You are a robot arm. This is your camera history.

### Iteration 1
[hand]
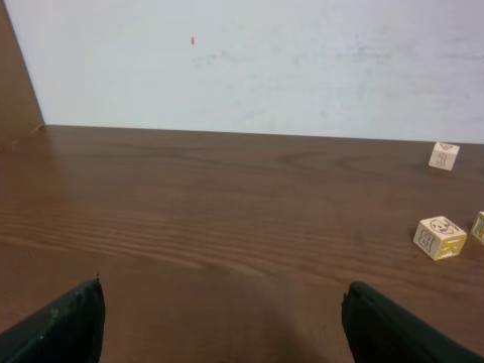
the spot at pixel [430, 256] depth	34.5 centimetres

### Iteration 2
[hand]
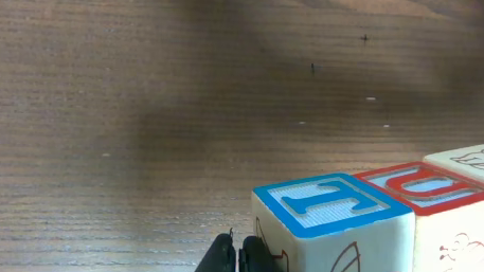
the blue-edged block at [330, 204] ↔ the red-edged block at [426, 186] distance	3.0 centimetres
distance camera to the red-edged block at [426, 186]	9.5 centimetres
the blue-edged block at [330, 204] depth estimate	8.7 centimetres
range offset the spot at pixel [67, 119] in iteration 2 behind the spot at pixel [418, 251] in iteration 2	8.4 centimetres
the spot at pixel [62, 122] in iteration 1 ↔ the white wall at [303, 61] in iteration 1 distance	53.2 centimetres
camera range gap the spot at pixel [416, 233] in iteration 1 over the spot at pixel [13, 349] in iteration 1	30.0 centimetres
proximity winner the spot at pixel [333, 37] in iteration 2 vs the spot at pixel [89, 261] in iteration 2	the spot at pixel [89, 261] in iteration 2
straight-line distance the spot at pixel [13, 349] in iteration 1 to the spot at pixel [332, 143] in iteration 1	57.5 centimetres
